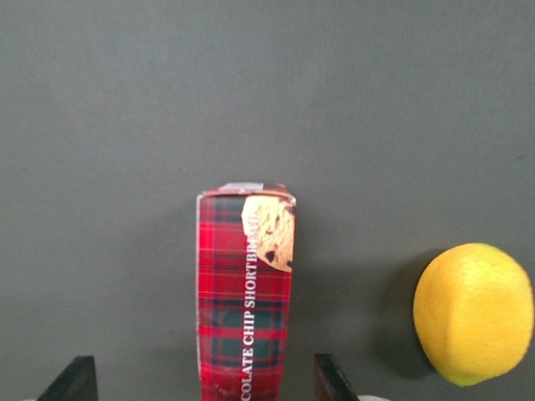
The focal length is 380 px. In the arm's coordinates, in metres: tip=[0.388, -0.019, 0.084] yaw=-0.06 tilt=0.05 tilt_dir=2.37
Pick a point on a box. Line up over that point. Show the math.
Box: pixel (244, 318)
Going straight down, the gripper lands at: (201, 356)
Gap right in the picture ≈ 0.019 m
Gap up in the picture ≈ 0.019 m
Picture right, in the arm's axes = (cos(yaw), sin(yaw)) = (cos(-0.06), sin(-0.06)) = (0.998, -0.060)
Picture up, in the arm's axes = (-sin(yaw), cos(yaw)) = (0.060, 0.998)
Move = gap right × picture right + gap up × picture up = 0.019 × (0.998, -0.060) + 0.019 × (0.060, 0.998) = (0.020, 0.018) m
New position = tip + move = (0.388, -0.019) + (0.020, 0.018) = (0.408, -0.001) m
Length of the move = √(0.020² + 0.018²) = 0.027 m
Lined up already (within 0.02 m)? 0.027 ≥ 0.02, so no
